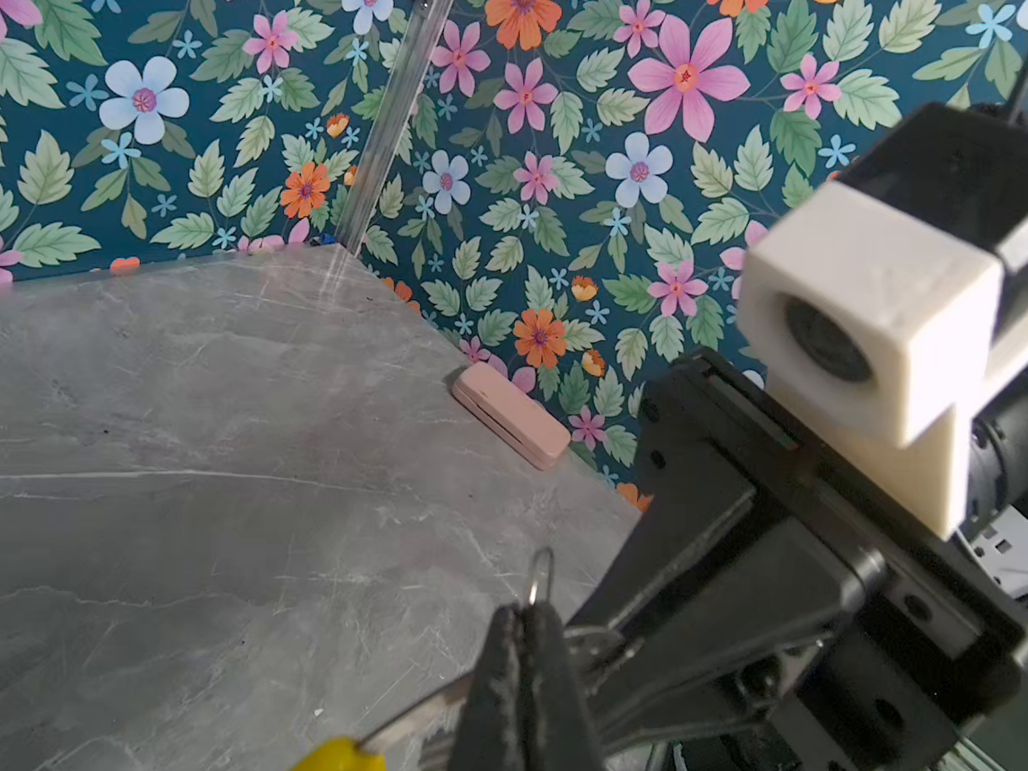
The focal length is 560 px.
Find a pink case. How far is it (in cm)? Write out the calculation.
Position in the image: (485, 390)
Edge pixels: (462, 371), (561, 456)
Apparent size = sqrt((561 - 462)**2 + (456 - 371)**2) = 130 px
Real size ~ 16.5 cm
Distance = focal length * real size / apparent size = 560 * 16.5 / 130 = 71.1 cm
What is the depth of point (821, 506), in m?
0.137
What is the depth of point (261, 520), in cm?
49.3
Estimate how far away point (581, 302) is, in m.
0.817
